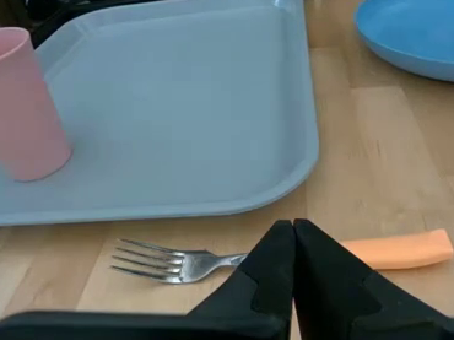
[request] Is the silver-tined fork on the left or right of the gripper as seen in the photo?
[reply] Left
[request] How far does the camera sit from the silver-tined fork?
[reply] 250 millimeters
